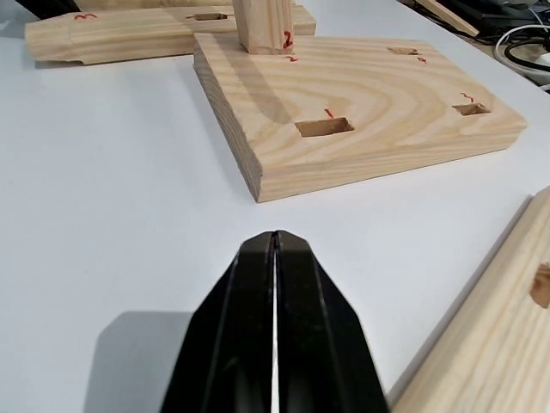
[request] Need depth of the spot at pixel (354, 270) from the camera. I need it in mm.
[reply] 132 mm.
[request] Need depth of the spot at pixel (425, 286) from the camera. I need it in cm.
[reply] 13.5 cm.
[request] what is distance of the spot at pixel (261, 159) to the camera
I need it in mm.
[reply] I'd estimate 128 mm.
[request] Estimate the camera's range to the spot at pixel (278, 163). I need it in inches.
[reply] It's 5.1 in away.
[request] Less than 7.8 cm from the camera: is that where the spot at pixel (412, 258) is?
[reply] No.
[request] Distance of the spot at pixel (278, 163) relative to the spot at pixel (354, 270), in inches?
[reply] 2.6 in
